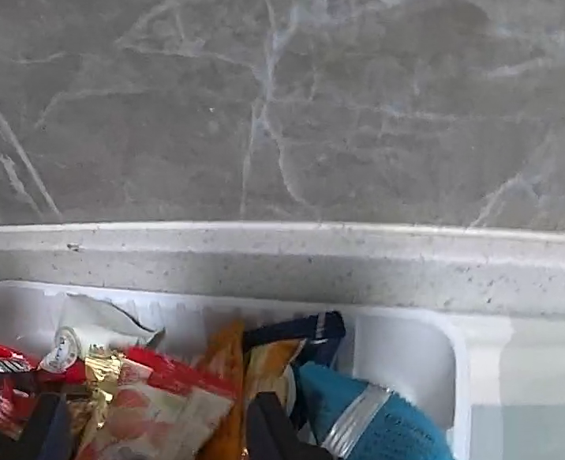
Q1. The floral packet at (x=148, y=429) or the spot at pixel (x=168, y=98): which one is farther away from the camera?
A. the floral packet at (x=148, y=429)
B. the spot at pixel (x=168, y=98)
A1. B

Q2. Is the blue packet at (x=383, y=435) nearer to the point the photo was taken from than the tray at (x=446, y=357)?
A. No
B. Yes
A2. B

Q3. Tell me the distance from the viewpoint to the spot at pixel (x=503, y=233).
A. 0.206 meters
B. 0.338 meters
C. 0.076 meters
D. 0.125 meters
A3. A

